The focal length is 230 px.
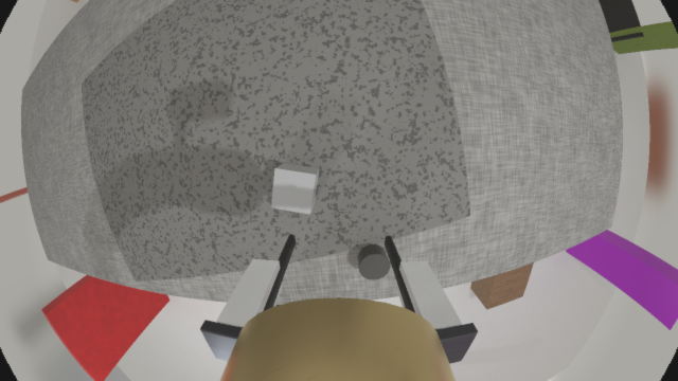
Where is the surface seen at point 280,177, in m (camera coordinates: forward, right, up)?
(0.221, -0.057, 0.013)

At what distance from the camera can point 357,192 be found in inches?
10.50

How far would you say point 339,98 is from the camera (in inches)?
9.52

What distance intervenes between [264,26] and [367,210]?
255 millimetres

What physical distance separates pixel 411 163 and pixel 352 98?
0.327ft

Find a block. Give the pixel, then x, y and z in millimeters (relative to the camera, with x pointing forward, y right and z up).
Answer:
[295, 187], at (224, -43, 3)

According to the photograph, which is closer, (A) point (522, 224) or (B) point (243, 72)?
(B) point (243, 72)

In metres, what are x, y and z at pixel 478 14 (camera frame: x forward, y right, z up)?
(0.208, 0.187, 0.237)

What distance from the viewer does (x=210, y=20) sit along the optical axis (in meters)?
0.212

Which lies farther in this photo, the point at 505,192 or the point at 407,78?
the point at 505,192

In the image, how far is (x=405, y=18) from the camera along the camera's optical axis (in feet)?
0.709

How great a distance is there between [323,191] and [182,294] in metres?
0.315

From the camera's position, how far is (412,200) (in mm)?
269

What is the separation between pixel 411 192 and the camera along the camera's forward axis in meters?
0.267

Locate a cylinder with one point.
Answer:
(373, 261)

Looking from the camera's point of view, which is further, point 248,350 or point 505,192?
point 505,192

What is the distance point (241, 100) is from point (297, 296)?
0.888ft

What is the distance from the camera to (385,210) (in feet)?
0.892

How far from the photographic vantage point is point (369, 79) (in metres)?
0.236
